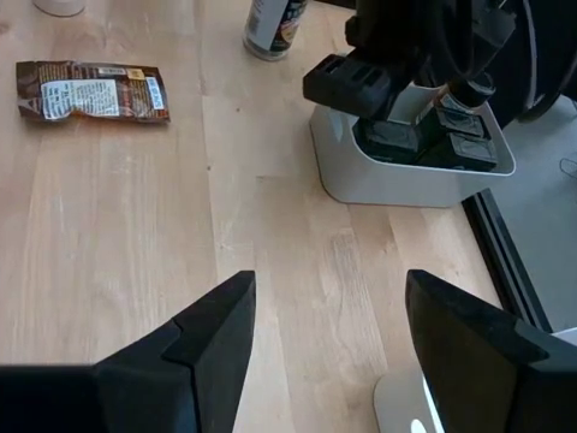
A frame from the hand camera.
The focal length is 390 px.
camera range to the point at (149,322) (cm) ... 29.2
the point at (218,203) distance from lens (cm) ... 35.8
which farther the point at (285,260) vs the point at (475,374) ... point at (285,260)
